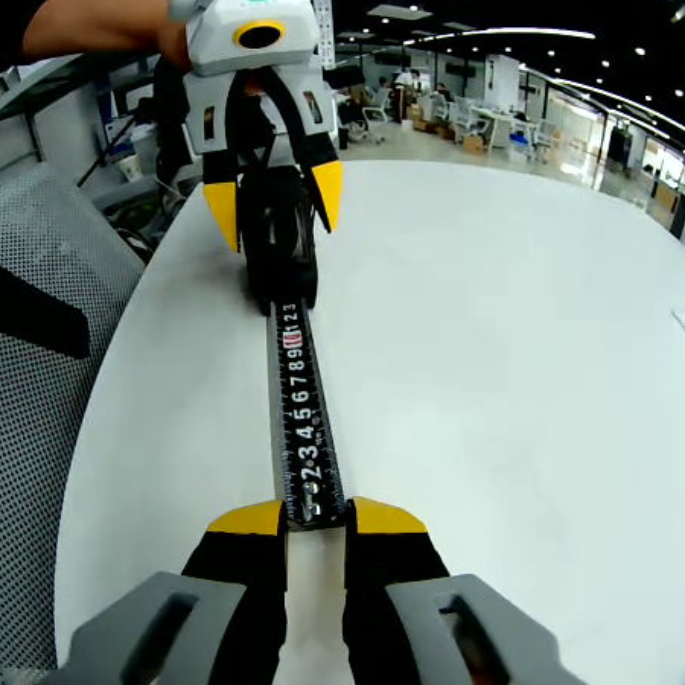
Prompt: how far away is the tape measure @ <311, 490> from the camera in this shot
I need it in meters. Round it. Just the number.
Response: 0.12

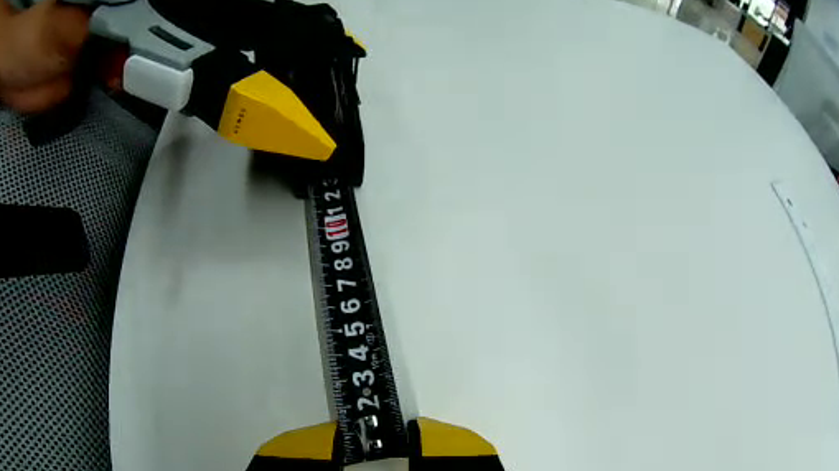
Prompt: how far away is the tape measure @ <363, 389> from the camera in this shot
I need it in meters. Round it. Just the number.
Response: 0.11

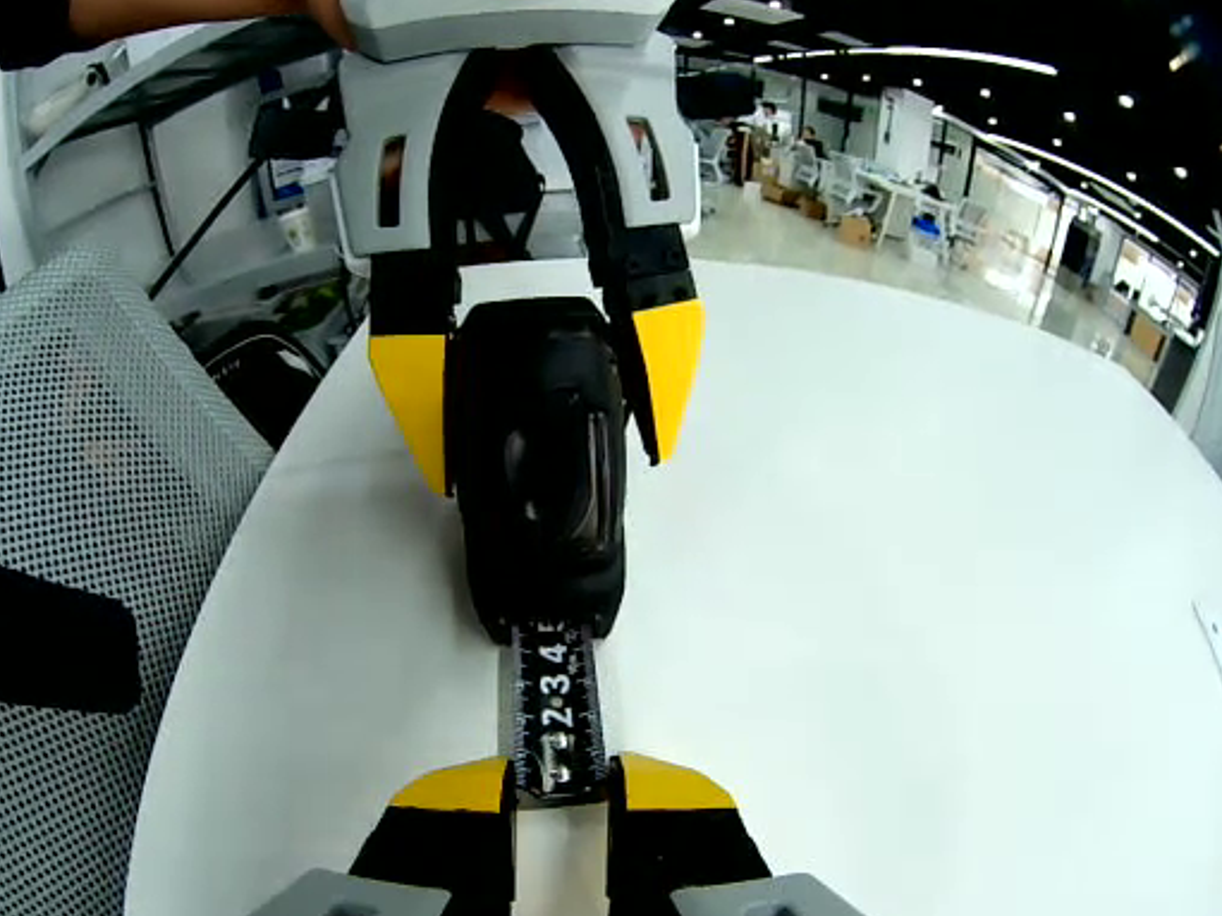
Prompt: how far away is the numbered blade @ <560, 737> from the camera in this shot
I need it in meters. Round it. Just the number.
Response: 0.12

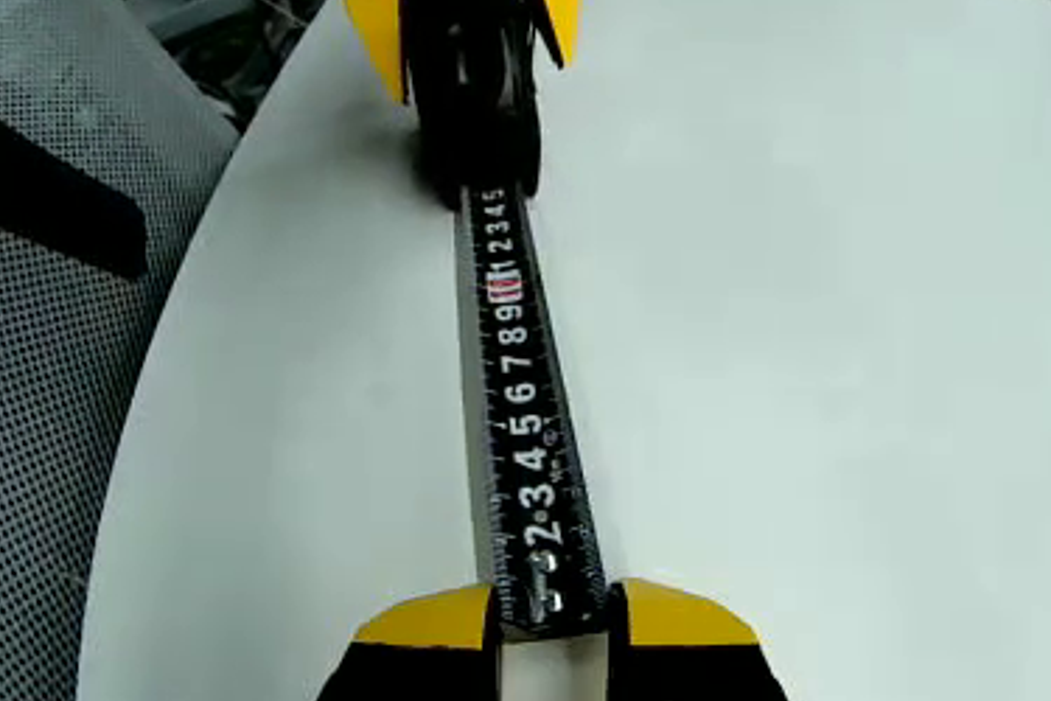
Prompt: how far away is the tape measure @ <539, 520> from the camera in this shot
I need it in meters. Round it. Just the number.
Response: 0.13

